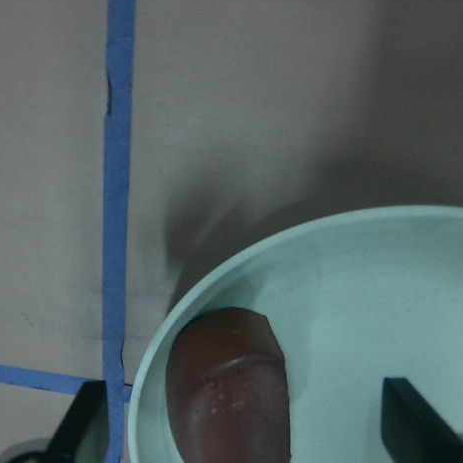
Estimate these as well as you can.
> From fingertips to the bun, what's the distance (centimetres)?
1.8 cm.
